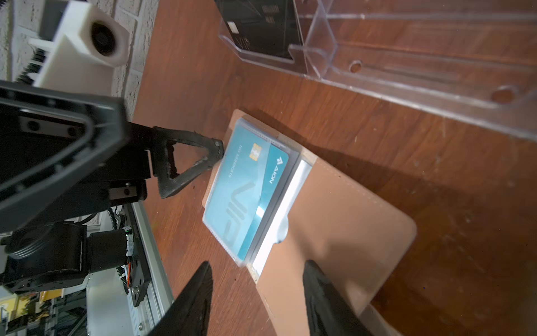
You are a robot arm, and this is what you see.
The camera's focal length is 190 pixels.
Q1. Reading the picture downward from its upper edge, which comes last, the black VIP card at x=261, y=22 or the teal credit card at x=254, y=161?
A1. The teal credit card

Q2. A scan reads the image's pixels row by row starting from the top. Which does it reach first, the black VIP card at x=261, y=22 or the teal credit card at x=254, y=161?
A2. The black VIP card

